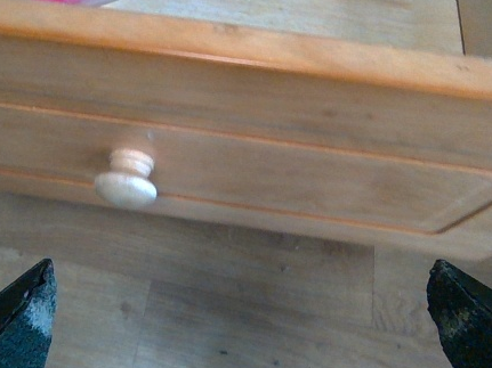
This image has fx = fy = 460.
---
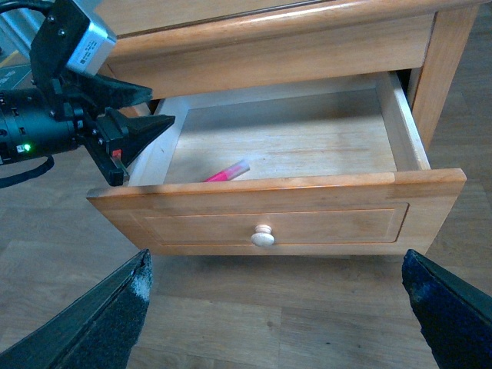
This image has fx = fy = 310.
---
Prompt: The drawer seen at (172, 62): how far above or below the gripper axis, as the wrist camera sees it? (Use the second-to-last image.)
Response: 3.3 cm up

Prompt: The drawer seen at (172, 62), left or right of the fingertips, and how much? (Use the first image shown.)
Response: 1.4 cm left

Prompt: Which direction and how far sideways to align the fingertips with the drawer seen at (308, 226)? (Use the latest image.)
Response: 5.6 cm right

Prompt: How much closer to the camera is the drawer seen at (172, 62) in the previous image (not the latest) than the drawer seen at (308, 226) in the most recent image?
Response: 20.0 cm

